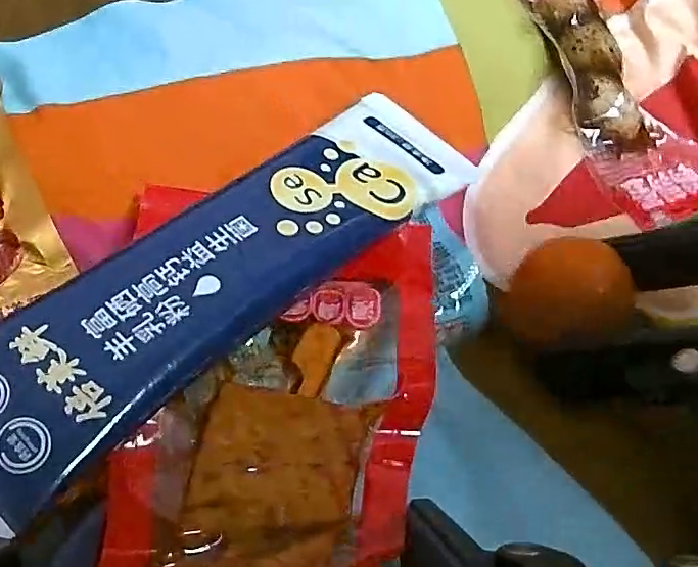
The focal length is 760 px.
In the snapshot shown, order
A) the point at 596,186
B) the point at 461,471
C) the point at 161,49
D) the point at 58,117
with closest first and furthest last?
the point at 461,471, the point at 58,117, the point at 161,49, the point at 596,186

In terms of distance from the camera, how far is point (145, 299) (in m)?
0.158

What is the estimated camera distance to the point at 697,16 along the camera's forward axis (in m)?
0.322

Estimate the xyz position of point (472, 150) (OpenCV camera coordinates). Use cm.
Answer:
(4.5, -4.8, 27.2)

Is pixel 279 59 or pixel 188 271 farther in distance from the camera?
pixel 279 59

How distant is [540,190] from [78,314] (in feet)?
0.576

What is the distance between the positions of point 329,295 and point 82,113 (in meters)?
0.095

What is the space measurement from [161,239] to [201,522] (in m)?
0.065

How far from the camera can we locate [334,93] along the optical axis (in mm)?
245

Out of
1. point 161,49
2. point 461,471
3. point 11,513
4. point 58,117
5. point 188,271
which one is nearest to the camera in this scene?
point 11,513

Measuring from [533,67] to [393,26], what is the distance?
2.47 inches

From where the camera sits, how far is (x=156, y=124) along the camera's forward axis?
8.56 inches

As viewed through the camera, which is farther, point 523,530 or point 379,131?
point 379,131

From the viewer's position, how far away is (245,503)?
0.145m

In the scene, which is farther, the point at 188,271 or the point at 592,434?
the point at 592,434

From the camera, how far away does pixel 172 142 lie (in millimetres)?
217

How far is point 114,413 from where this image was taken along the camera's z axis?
0.142m

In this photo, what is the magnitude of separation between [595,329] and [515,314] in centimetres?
2.4

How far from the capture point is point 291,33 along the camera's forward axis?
249 mm

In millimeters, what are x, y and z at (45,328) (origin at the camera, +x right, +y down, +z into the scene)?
(-62, 9, 149)

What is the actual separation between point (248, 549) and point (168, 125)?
0.131 metres

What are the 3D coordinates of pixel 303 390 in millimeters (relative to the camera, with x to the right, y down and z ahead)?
(-10, 24, 167)

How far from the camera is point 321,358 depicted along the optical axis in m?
0.174
